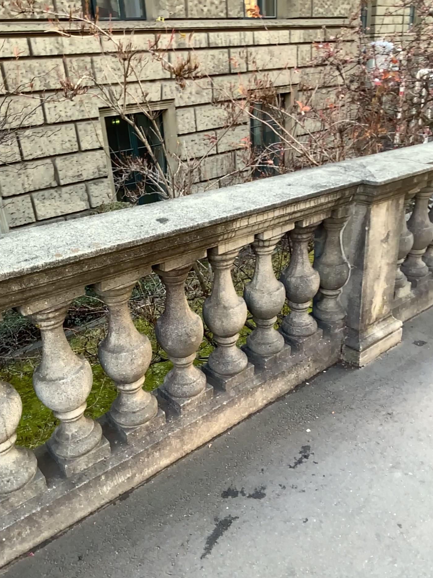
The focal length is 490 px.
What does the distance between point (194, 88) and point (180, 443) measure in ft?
6.06

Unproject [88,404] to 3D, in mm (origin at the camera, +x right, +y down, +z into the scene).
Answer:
(-482, 436, 1844)

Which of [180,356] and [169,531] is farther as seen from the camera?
[180,356]

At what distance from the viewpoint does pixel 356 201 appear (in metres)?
2.32

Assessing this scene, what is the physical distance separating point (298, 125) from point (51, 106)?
149 centimetres

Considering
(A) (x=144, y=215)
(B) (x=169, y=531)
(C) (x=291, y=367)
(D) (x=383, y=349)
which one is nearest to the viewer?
(A) (x=144, y=215)

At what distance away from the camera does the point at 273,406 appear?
2.41 metres

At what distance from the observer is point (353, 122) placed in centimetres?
309

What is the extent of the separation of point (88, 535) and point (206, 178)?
6.22 ft

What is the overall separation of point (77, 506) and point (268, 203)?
53.1 inches

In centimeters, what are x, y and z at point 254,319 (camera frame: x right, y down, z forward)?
(18, 14, 233)

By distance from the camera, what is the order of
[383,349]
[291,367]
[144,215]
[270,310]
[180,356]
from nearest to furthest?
[144,215], [180,356], [270,310], [291,367], [383,349]

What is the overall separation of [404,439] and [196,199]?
139 cm

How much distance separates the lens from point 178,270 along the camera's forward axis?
1.87 m

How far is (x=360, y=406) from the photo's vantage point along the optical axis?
7.80ft

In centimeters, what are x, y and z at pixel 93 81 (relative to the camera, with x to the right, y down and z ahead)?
(-55, -93, 217)

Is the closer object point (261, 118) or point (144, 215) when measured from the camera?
point (144, 215)

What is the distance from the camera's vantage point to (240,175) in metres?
2.84

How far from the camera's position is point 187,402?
2095mm

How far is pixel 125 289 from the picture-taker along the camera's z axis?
1.72 meters

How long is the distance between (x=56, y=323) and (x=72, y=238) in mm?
319

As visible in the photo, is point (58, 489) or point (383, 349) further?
point (383, 349)

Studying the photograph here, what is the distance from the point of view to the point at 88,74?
2.15m
